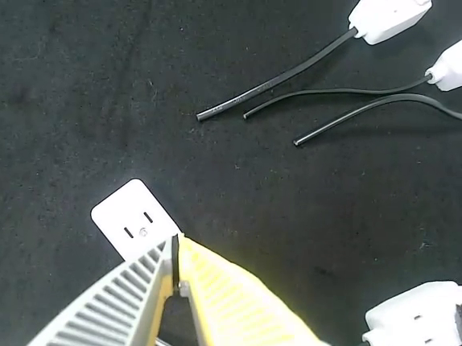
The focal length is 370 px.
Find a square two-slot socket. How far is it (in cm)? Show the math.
Position in the image: (128, 212)
Edges: (109, 241), (158, 202)
Apparent size = √((158 − 109)² + (241 − 202)²) = 63 px
Real size ≈ 3.2 cm
Depth = focal length × real size ÷ apparent size = 370 × 3.2 ÷ 63 = 18.8 cm
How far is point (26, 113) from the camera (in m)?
0.205
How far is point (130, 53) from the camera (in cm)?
22.6
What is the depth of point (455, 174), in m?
0.230
